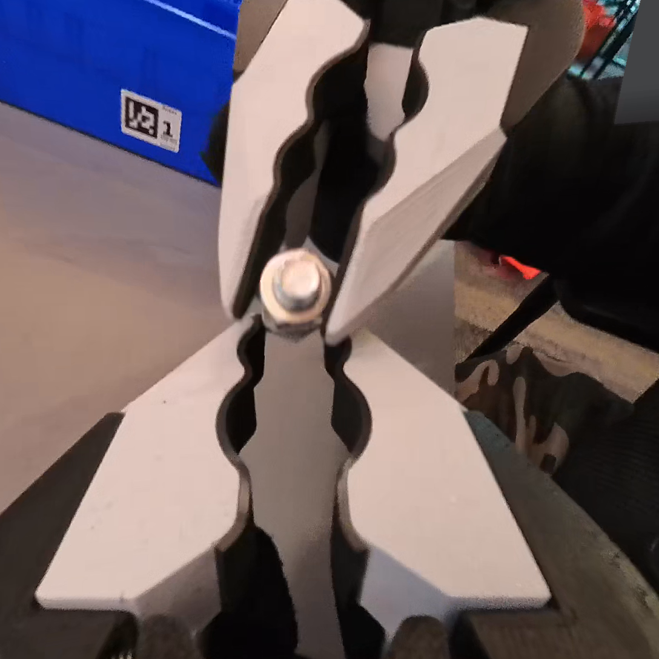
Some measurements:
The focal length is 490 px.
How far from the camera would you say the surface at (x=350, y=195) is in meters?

Around 0.183 metres

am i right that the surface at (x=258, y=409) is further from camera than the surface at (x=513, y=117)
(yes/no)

Yes

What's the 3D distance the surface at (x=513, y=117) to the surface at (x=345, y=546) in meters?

Around 0.104 metres

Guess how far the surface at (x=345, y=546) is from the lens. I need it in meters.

Around 0.070 metres

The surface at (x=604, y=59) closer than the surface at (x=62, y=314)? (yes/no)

No

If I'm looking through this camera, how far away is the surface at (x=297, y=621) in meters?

Around 0.195 metres

